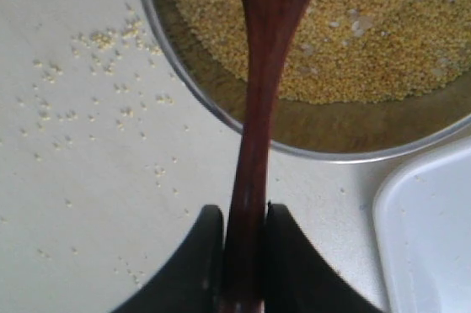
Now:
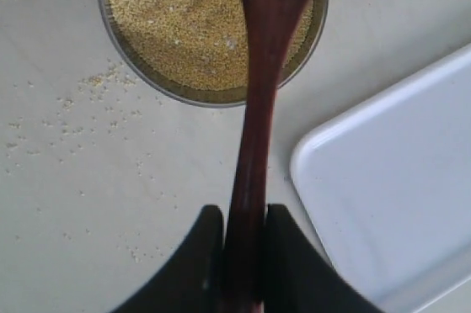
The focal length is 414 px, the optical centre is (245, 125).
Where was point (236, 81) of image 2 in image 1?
[348, 90]
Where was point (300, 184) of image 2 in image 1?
[381, 220]
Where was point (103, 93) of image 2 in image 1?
[113, 62]
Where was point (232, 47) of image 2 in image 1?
[358, 32]
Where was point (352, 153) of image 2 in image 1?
[461, 184]
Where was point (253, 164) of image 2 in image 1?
moved
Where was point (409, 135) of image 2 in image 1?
out of view
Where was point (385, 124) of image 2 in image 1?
out of view
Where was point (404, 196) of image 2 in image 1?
out of view
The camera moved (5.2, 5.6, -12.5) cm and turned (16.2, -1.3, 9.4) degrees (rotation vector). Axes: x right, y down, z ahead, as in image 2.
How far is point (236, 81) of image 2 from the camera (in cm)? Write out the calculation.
Match in image 1: (348, 90)
Lens distortion: small
Corrected for the turn = (348, 90) rotated by (-16.2, 1.3, -9.4) degrees = (362, 190)
Parallax in x = 362 - 236 = 126 px
Pixels from centre = 362 - 245 = 117 px
Depth = (focal length × move right - pixels from centre × move ahead) / parallax = (414 × 5.2 - 117 × (-12.5)) / 126 = (2152.8 - (-1462.5)) / 126 = 3615.3 / 126 = 28.7 cm
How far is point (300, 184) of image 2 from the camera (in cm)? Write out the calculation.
Match in image 1: (381, 220)
Lens distortion: small
Corrected for the turn = (381, 220) rotated by (-16.2, 1.3, -9.4) degrees = (432, 328)
Parallax in y = 328 - 184 = 144 px
Pixels from centre = 328 - 125 = 203 px
Depth = (focal length × move down - pixels from centre × move ahead) / parallax = (414 × 5.6 - 203 × (-12.5)) / 144 = (2318.4 - (-2537.5)) / 144 = 4855.9 / 144 = 33.7 cm
